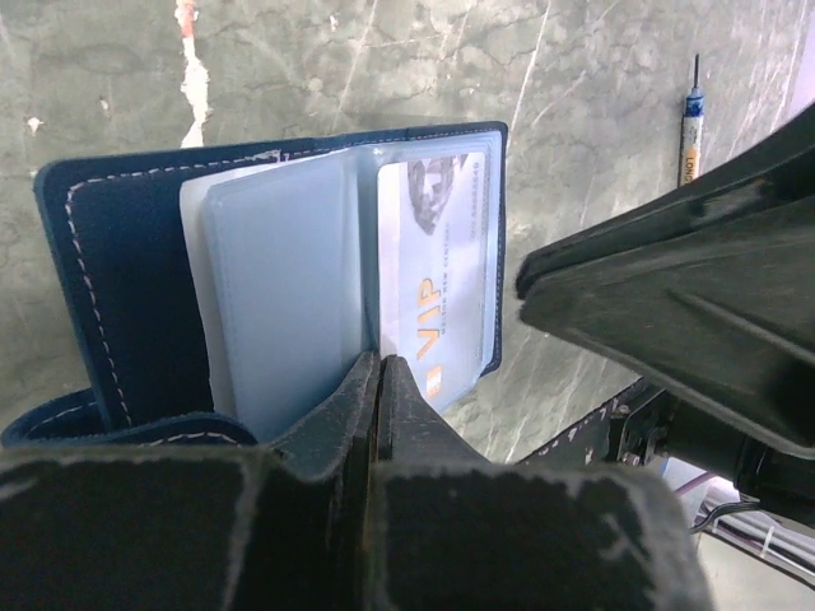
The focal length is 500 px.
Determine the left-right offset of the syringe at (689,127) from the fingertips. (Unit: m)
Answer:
0.174 metres to the right.
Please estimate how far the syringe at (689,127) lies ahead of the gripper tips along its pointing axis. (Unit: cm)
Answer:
About 20.8 centimetres.
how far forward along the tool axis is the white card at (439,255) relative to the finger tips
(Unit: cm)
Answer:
About 3.2 centimetres.
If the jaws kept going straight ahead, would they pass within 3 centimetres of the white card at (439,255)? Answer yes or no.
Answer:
Yes.
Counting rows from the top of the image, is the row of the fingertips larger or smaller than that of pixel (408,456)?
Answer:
Smaller.
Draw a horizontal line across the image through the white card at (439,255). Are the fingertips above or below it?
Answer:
Below.
